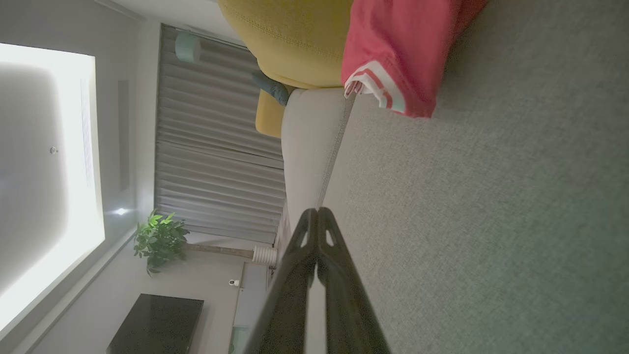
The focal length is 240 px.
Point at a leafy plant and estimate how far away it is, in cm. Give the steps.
Position in the image: (160, 240)
Edges: (147, 218), (170, 260)
Span in the image = sqrt((170 - 147)**2 + (260 - 218)**2) = 48 px
Actual span ~ 69.1 cm
Distance = focal length * actual span / span in the image = 240 * 69.1 / 48 = 345.5 cm
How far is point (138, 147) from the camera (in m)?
3.563
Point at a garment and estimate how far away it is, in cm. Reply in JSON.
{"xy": [405, 31], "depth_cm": 16.5}
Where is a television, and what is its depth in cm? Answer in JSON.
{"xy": [156, 331], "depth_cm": 242.8}
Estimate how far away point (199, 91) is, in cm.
344.2
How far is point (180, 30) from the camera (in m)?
3.110
